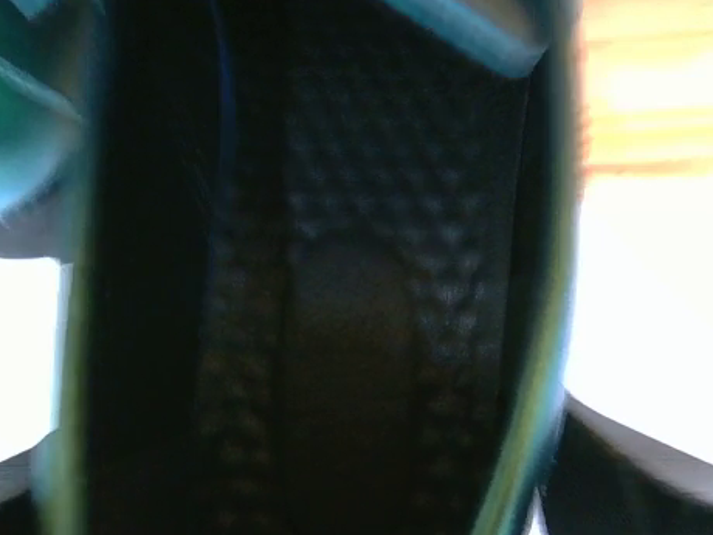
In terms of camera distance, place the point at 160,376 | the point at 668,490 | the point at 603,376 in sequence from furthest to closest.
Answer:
1. the point at 603,376
2. the point at 160,376
3. the point at 668,490

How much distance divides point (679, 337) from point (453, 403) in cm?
7.4

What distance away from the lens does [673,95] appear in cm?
16.4

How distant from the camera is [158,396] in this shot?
0.13 metres

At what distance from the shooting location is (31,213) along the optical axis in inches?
5.80

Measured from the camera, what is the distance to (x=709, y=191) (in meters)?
0.17

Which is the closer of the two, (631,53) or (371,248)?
(371,248)

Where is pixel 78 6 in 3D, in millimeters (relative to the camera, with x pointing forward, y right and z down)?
(124, -56, -52)

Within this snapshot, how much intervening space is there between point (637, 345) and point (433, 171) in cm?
7.6

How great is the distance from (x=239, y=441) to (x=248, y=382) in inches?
0.52

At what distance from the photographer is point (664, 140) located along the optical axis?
164 millimetres

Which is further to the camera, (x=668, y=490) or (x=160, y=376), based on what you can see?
(x=160, y=376)

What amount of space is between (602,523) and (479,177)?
0.255 feet

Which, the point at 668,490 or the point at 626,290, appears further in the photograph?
the point at 626,290

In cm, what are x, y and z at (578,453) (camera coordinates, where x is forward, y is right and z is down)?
(10.8, 4.0, 3.4)

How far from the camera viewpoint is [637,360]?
0.16 meters

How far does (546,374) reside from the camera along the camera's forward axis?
9.1 centimetres

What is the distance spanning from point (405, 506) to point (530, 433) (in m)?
0.05

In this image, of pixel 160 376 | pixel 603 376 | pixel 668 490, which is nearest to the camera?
pixel 668 490

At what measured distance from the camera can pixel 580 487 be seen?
10.7cm

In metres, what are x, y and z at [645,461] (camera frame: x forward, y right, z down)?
(0.089, 0.043, 0.029)

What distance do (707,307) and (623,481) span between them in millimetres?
94

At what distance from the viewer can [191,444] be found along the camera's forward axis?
0.13 metres
